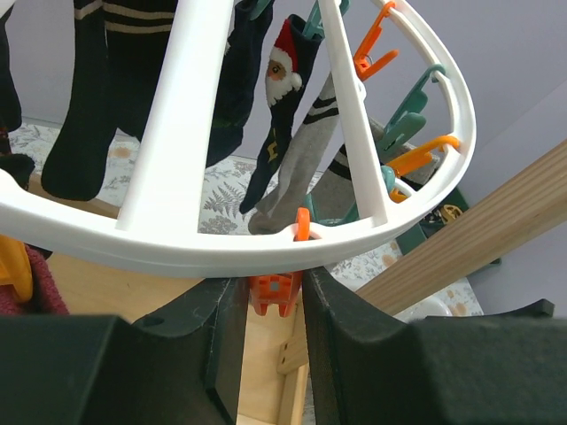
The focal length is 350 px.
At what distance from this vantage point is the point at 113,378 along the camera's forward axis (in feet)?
0.12

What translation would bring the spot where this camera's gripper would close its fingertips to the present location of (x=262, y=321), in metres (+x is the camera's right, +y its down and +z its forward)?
(-0.022, 0.158, 0.427)

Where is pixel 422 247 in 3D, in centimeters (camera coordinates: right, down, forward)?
(13.5, 2.9, 32.2)

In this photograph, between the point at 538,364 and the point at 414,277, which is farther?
the point at 414,277

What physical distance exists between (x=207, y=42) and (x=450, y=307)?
2.739 ft

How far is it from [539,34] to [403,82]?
0.27 metres

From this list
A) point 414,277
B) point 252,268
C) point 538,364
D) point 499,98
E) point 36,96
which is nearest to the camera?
point 538,364

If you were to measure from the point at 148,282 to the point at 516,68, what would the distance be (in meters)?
0.84

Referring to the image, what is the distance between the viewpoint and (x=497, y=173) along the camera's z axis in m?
0.89

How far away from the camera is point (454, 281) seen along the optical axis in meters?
0.29

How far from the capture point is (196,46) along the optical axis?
12.5cm

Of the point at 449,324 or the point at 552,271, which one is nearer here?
the point at 449,324

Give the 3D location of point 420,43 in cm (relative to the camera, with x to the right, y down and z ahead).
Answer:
(9.2, -11.0, 21.9)

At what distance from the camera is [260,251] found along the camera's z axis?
10.5cm

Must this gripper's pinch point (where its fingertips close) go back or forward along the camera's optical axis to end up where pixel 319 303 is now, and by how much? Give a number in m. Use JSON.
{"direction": "back", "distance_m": 0.059}

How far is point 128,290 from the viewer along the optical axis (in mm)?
519

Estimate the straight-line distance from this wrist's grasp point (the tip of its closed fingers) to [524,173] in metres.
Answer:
0.21

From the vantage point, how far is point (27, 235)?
0.08 metres

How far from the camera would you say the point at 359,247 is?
0.414 feet

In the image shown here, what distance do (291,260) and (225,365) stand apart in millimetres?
40

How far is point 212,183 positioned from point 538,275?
29.50 inches

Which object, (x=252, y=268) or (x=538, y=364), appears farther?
(x=252, y=268)

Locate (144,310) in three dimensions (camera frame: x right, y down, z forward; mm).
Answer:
(-195, 140, 512)

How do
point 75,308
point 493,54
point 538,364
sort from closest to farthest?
point 538,364
point 75,308
point 493,54

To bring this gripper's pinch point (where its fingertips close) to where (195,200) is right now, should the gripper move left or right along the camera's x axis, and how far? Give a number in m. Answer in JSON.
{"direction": "left", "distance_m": 0.023}

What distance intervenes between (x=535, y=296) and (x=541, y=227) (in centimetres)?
69.4

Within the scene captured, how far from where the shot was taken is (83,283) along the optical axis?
49.8 centimetres
